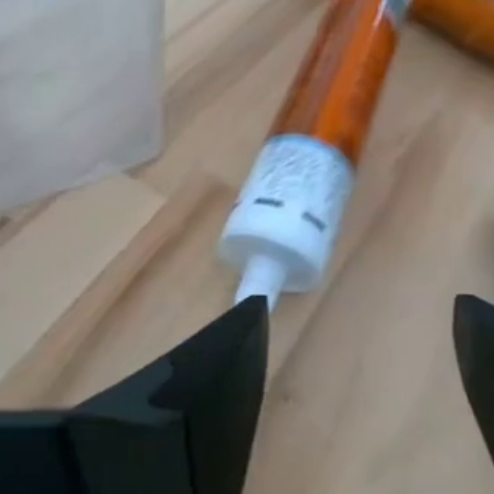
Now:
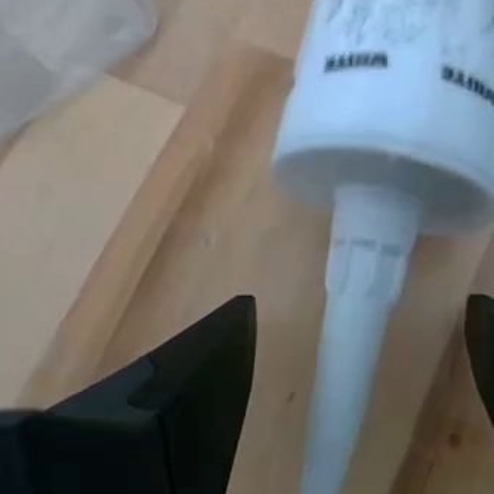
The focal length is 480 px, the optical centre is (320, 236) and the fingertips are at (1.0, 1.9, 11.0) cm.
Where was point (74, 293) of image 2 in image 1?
[77, 293]
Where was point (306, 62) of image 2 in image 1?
[247, 196]
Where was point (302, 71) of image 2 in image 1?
[244, 199]
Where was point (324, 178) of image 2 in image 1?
[246, 249]
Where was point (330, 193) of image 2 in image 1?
[246, 258]
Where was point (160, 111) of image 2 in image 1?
[151, 198]
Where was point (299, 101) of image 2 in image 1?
[240, 212]
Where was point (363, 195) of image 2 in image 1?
[264, 261]
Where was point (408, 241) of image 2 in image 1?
[278, 290]
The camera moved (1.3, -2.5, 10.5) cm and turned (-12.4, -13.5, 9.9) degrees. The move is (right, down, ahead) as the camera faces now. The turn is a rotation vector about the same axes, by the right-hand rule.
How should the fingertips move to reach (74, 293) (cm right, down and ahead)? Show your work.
Same point in image 1: (77, 293)
Lens distortion: small
Corrected for the turn = (77, 293) rotated by (12.4, 13.5, -9.9) degrees = (211, 216)
Parallax in x = 211 - 74 = 137 px
Pixels from centre = 211 - 320 = -109 px
Depth = (focal length · move right - pixels from centre · move ahead) / parallax = (480 · 1.3 - (-109) · 10.5) / 137 = (624 - (-1144.5)) / 137 = 1768.5 / 137 = 12.9 cm
Right of the camera = (x - centre x) · depth / focal length = (74 - 320) · 12.9 / 480 = -6.6 cm
Down from the camera = (y - centre y) · depth / focal length = (293 - 236) · 12.9 / 480 = 1.5 cm
Offset = (right, down, depth) - fingertips = (-6.6, 1.5, 12.9) - (1.0, 1.9, 11.0) = (-7.6, -0.4, 1.9) cm
Between the fingers? no
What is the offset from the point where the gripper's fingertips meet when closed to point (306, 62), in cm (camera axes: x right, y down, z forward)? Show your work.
Same point in image 1: (247, 196)
Lens distortion: small
Corrected for the turn = (247, 196) rotated by (12.4, 13.5, -9.9) degrees = (345, 93)
Parallax in x = 345 - 306 = 39 px
Pixels from centre = 345 - 320 = 25 px
Depth = (focal length · move right - pixels from centre · move ahead) / parallax = (480 · 1.3 - 25 · 10.5) / 39 = (624 - 262.5) / 39 = 361.5 / 39 = 9.3 cm
Right of the camera = (x - centre x) · depth / focal length = (306 - 320) · 9.3 / 480 = -0.3 cm
Down from the camera = (y - centre y) · depth / focal length = (62 - 236) · 9.3 / 480 = -3.4 cm
Offset = (right, down, depth) - fingertips = (-0.3, -3.4, 9.3) - (1.0, 1.9, 11.0) = (-1.3, -5.3, -1.7) cm
Between the fingers? no
